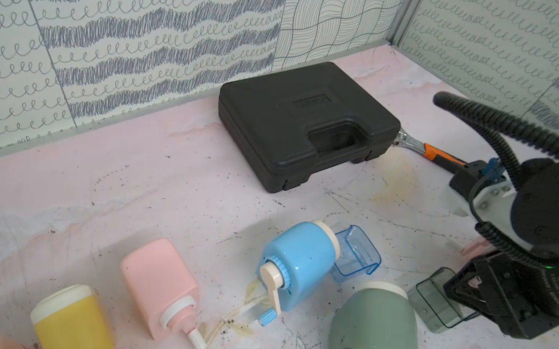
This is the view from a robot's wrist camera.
Let me know the depth of the surface at [364, 63]. (in m)

0.744 metres.

Let me know the depth of the surface at [37, 73]. (in m)

0.385 metres.

Let me know the depth of the surface at [160, 347]. (in m)

0.281 metres.

Let me know the depth of the surface at [381, 142]. (in m)

0.497 metres.

Let me know the depth of the surface at [128, 92]. (in m)

0.494 metres.

Let me know the depth of the surface at [79, 40]. (in m)

0.399 metres.

How far do you reckon the surface at [381, 142] is from the surface at [37, 73] in m?

About 0.514 metres apart.

Determine whether the surface at [436, 175] is positioned at a distance of less than 0.68 metres from the camera.

yes

